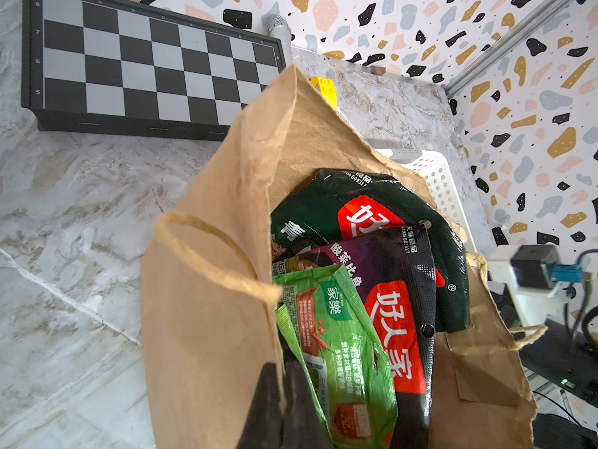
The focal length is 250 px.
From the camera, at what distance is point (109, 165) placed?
0.320 metres

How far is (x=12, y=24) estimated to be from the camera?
0.312 m

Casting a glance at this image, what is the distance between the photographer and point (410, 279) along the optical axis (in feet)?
0.652

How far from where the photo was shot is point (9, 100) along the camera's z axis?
0.949 feet

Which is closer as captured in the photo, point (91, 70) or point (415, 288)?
point (415, 288)

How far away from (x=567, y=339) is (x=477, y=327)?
134 mm

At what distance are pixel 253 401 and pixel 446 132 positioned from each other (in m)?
0.817

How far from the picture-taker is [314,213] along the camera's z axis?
0.227 metres

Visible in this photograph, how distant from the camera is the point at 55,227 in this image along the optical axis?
0.278 meters

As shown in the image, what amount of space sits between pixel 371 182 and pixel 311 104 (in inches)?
2.88

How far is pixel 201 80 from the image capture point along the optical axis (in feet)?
1.217

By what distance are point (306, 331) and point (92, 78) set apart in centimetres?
37.6

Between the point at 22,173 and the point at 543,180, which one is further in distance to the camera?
the point at 543,180

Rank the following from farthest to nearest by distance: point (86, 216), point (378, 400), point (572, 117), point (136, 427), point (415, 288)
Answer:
point (572, 117) > point (86, 216) > point (136, 427) > point (415, 288) > point (378, 400)

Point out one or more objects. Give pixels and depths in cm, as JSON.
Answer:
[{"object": "chessboard", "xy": [147, 66], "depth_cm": 33.8}, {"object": "red logo", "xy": [363, 216], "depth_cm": 21.7}]

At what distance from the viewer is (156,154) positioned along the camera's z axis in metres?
0.351

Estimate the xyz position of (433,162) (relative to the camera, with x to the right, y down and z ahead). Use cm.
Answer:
(27.1, -11.6, 53.0)

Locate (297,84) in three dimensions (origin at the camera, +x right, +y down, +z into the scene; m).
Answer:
(-0.001, -0.058, 0.113)
